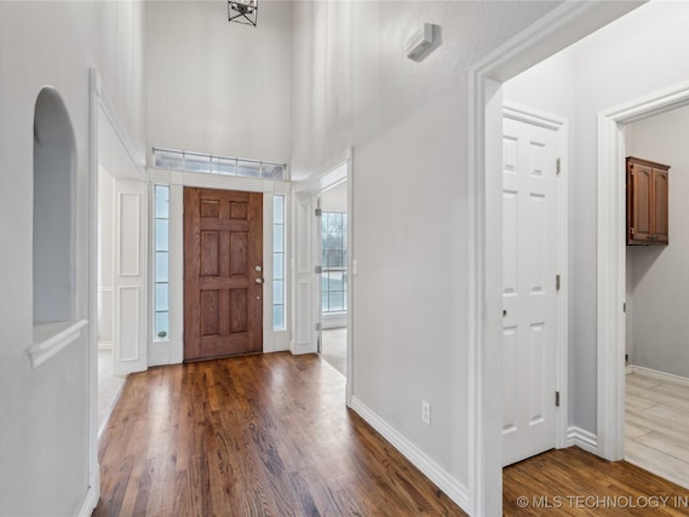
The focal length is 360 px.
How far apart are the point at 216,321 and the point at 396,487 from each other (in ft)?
9.95

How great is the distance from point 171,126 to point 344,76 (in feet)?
7.37

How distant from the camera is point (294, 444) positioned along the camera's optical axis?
2.29 meters

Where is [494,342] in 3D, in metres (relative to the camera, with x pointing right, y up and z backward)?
(0.69, -0.38, -1.62)

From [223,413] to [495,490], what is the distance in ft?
6.55

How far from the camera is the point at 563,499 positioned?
1732 millimetres

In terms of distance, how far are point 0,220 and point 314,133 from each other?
315 cm

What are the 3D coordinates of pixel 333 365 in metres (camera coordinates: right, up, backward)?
(-0.12, -1.20, -4.02)

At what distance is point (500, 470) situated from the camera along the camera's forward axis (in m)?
1.64

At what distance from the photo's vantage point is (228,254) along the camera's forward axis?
4317 mm

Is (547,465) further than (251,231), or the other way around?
(251,231)

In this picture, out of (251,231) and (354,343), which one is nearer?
(354,343)

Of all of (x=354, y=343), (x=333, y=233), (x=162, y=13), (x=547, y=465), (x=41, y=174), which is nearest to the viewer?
(x=41, y=174)

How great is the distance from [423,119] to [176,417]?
2.73 metres

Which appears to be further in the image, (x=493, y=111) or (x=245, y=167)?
(x=245, y=167)

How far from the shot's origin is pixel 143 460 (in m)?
2.13

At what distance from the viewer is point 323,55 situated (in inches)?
139

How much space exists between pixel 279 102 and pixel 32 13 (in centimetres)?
368

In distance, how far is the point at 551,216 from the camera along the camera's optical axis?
2.20 m

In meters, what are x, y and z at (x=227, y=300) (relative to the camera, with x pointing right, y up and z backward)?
(-1.41, -0.51, -4.31)

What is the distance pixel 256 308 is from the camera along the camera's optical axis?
4.46 meters

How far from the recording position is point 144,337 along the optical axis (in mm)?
3831

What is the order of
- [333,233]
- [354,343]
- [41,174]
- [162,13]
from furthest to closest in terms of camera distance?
[333,233]
[162,13]
[354,343]
[41,174]
